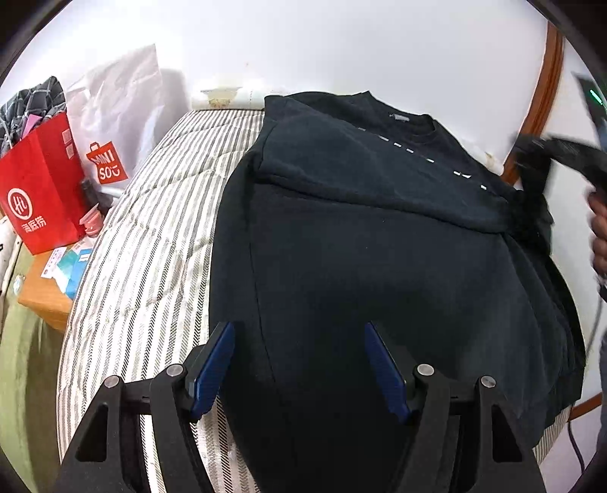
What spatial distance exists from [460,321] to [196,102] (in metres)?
0.483

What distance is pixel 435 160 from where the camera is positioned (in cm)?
30.3

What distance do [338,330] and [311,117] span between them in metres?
0.265

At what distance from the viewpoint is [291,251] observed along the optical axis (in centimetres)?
15.4

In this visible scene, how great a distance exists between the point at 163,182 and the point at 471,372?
0.308 meters

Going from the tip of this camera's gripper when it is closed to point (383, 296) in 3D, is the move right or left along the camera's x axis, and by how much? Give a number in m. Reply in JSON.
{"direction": "right", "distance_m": 0.055}

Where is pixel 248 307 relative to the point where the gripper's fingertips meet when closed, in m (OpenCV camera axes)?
(-0.027, -0.009, -0.005)

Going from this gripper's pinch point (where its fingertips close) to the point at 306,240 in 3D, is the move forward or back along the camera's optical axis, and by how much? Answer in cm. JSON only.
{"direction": "forward", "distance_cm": 3.1}

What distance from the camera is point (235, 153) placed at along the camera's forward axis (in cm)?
24.2

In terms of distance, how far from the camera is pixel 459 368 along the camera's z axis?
0.117 m

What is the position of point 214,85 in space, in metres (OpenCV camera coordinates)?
(-0.159, -0.337, 0.332)

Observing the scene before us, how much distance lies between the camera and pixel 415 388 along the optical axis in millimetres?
65

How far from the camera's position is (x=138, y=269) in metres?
0.134

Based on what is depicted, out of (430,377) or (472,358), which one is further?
(472,358)

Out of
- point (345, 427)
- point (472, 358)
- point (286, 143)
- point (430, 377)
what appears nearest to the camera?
point (430, 377)

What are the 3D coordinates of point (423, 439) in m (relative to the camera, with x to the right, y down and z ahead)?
(0.033, 0.047, 0.042)

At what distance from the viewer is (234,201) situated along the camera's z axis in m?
0.160

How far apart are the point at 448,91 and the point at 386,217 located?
446 mm

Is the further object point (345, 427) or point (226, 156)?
point (226, 156)

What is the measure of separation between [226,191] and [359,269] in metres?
0.110

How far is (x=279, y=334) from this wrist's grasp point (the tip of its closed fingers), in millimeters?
15

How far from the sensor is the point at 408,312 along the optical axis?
139 mm

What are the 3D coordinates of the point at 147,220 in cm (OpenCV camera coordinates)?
(-12.4, -3.4, 16.2)

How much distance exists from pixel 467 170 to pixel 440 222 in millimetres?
229

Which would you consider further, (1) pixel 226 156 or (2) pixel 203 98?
(2) pixel 203 98

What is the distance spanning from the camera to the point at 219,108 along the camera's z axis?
343 mm

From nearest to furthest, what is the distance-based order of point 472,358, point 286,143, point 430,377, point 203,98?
point 430,377
point 472,358
point 286,143
point 203,98
